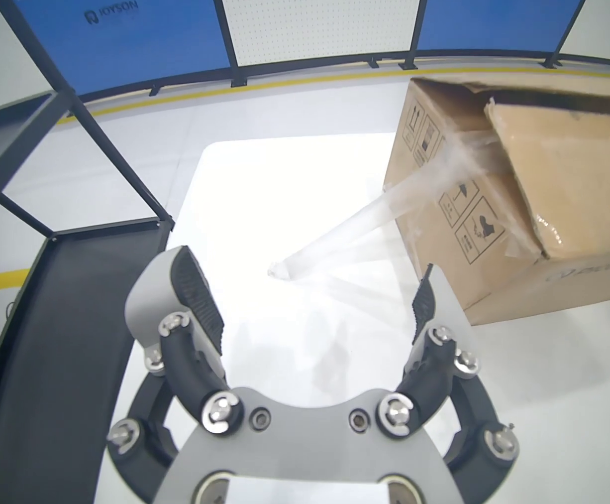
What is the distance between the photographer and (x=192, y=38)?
1.70m

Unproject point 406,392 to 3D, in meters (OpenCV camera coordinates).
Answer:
(0.029, 0.041, 0.067)

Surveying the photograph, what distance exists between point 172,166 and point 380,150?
55.50 inches

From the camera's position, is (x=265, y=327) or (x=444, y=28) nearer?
(x=265, y=327)

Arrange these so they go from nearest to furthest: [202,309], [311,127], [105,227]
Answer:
1. [202,309]
2. [105,227]
3. [311,127]

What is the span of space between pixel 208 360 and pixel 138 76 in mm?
2682

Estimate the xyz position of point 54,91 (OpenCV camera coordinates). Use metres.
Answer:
(-0.388, -0.247, 0.335)

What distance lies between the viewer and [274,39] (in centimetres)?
176.1

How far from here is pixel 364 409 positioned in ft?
0.20

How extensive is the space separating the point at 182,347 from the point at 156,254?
2.016 ft

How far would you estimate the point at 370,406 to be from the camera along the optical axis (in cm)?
6.0

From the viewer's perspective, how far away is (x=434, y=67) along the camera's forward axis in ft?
6.09

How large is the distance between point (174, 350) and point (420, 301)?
4.09 inches

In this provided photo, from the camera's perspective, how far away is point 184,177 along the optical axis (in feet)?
4.47

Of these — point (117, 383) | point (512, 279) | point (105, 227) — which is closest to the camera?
point (512, 279)

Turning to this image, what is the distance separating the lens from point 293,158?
0.45m

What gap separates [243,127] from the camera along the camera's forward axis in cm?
161.7

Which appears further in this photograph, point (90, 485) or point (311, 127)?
point (311, 127)

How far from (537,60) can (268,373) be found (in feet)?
10.54

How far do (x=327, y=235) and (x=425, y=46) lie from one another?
96.11 inches

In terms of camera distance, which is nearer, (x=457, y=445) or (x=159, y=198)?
(x=457, y=445)

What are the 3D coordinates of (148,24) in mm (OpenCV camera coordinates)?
(-1137, -1637, 1587)

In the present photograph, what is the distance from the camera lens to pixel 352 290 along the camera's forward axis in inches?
11.75
